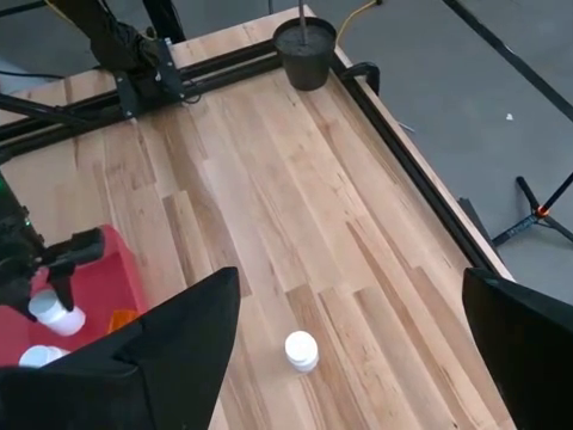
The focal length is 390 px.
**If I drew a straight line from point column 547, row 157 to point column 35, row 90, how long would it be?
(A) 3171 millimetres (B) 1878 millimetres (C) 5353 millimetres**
(B) 1878 millimetres

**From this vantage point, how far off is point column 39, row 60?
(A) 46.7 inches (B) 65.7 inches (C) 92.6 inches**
(C) 92.6 inches

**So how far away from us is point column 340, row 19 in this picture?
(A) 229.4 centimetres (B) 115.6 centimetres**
(A) 229.4 centimetres

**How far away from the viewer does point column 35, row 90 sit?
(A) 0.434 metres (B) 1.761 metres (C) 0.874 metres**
(C) 0.874 metres

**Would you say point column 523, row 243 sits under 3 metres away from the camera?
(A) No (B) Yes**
(B) Yes

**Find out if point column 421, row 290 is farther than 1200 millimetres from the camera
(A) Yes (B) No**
(B) No

